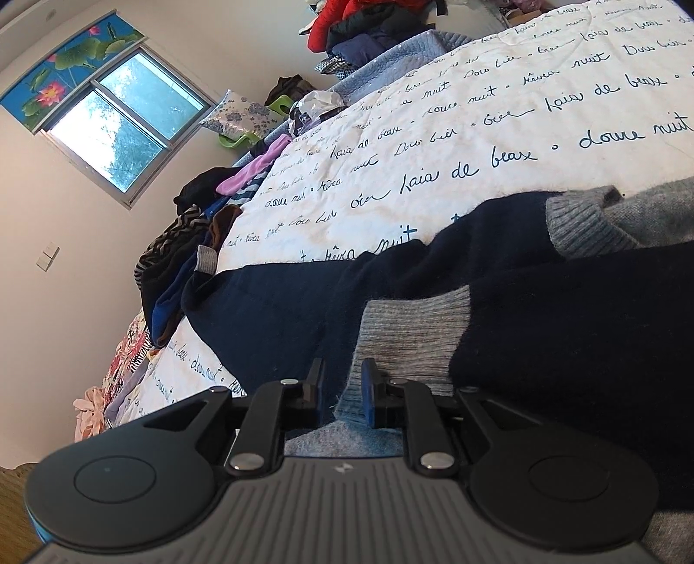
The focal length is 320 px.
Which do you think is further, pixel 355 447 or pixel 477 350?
pixel 355 447

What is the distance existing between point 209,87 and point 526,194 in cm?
282.5

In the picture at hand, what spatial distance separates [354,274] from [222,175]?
105.9cm

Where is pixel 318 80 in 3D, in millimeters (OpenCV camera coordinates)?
(-213, -1749, 2305)

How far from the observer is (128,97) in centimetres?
172.0

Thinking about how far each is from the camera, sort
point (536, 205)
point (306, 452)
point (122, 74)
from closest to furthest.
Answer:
point (536, 205) → point (306, 452) → point (122, 74)

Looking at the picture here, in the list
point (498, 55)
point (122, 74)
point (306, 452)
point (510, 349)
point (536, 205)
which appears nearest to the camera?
point (510, 349)

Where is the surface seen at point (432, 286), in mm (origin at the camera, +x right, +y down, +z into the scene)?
(50, -2, 179)

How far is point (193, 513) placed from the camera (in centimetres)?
3.9

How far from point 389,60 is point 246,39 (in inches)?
85.91

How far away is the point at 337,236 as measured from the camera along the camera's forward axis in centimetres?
30.2

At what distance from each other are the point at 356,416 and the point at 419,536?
0.400 feet

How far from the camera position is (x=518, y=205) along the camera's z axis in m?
0.153

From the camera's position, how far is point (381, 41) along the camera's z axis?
1.209 metres

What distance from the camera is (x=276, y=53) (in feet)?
6.962

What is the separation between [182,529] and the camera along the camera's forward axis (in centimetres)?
3.5

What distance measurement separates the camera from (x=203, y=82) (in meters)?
2.096

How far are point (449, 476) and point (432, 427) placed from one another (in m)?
0.017

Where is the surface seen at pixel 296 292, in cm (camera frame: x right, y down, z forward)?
(-4.1, 0.2, 28.6)

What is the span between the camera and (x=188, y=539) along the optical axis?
1.32 inches

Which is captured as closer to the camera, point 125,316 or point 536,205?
point 536,205

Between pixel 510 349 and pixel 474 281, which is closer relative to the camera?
pixel 510 349

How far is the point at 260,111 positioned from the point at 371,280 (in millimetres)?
2370
